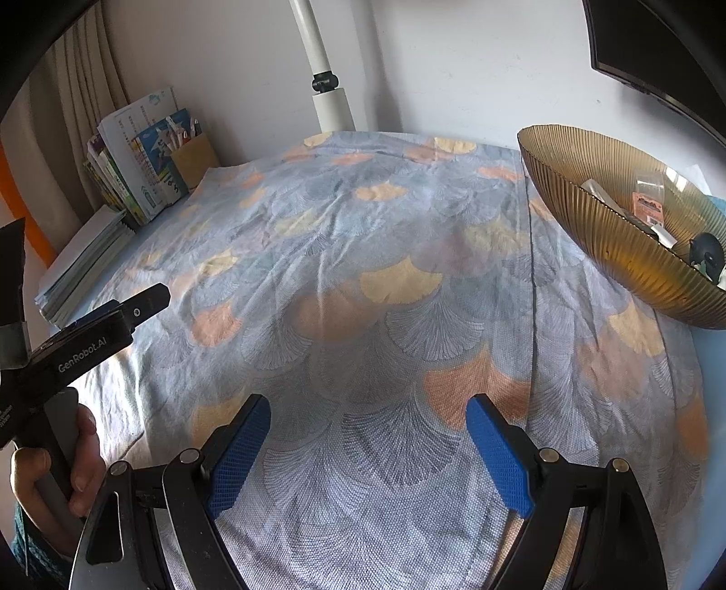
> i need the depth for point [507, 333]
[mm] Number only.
142
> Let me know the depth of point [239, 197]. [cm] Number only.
36.8
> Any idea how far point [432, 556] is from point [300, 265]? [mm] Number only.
211
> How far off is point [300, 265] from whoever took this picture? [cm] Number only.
21.8
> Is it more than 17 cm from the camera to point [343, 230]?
yep
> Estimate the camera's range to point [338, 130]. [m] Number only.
0.325
